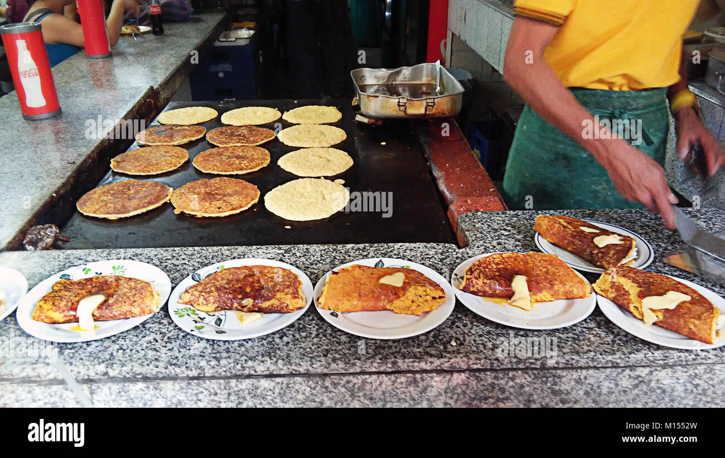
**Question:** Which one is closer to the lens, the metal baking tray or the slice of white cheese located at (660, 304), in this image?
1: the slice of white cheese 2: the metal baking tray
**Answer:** 1

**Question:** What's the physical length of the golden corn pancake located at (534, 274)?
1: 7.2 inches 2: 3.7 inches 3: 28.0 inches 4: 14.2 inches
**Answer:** 1

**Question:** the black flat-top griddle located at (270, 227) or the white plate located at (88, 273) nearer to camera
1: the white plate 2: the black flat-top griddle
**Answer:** 1

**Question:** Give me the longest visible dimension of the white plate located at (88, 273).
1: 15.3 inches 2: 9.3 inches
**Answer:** 2

